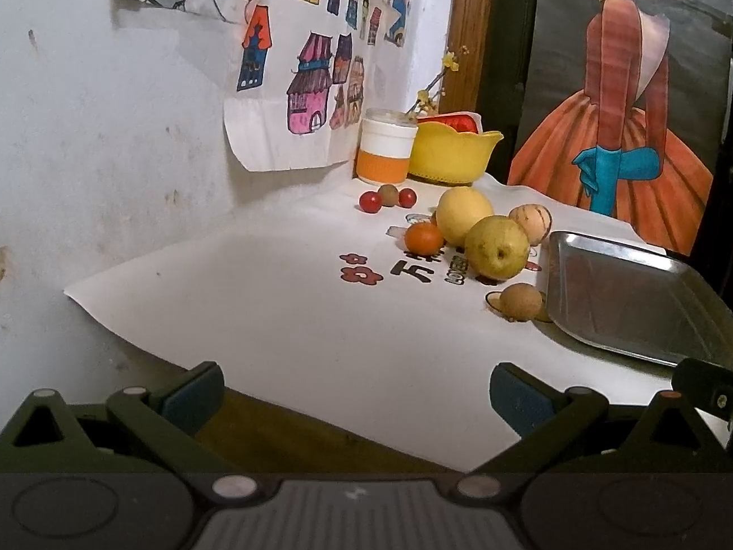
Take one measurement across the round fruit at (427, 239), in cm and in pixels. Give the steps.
Actual size ~ 3.5 cm
Endpoints: (403, 239), (443, 239)
Apparent size = 443 - 403 = 40 px
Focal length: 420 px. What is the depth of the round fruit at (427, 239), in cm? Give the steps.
Distance = focal length * actual size / apparent size = 420 * 3.5 / 40 = 36.8 cm
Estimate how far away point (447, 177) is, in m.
0.669
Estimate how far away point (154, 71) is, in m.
0.235
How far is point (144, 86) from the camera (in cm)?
23.2
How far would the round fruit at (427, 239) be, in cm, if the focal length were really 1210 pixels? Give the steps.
Distance = focal length * actual size / apparent size = 1210 * 3.5 / 40 = 105.9 cm
